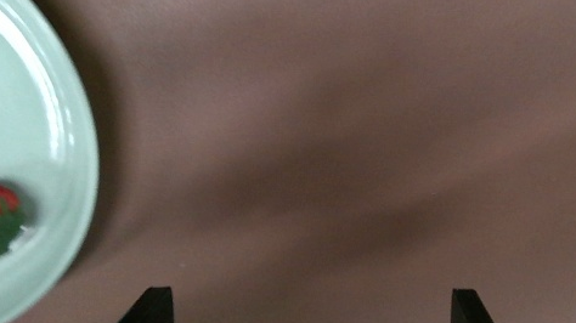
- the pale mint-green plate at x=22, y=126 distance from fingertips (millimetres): 149
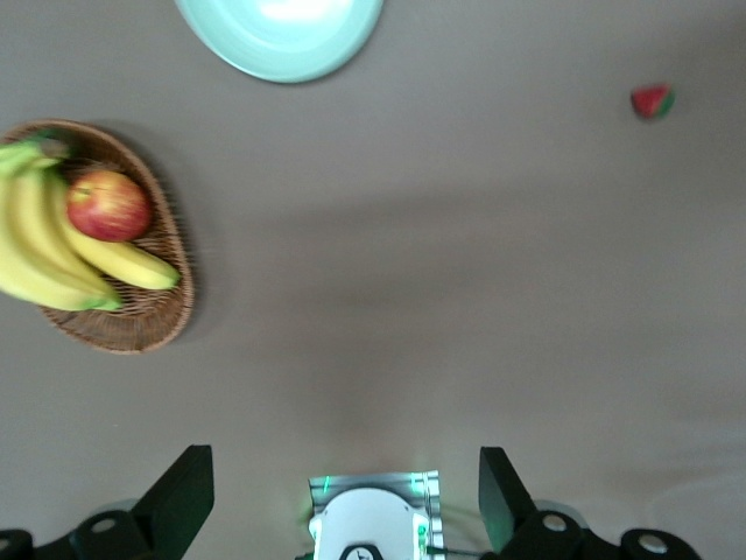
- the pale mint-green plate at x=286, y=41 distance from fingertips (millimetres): 423
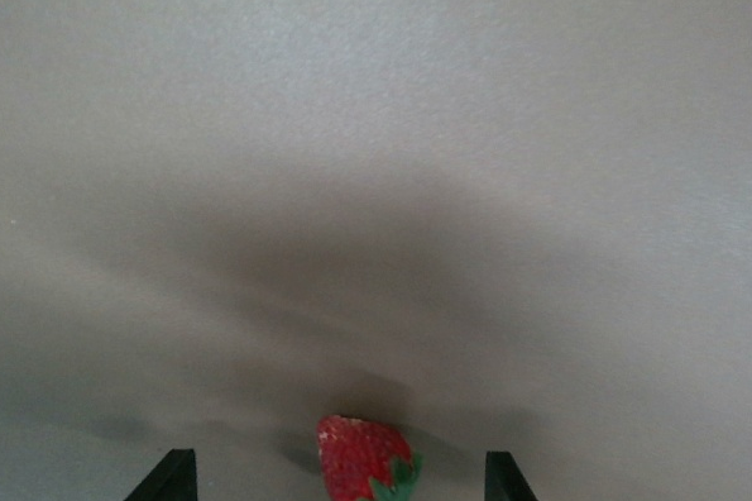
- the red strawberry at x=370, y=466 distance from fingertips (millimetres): 17
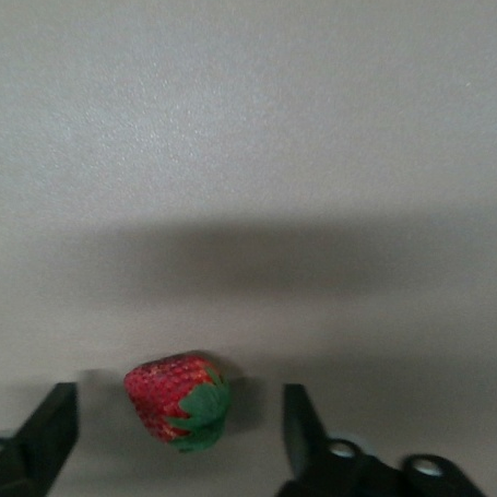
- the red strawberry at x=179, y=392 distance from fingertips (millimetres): 25
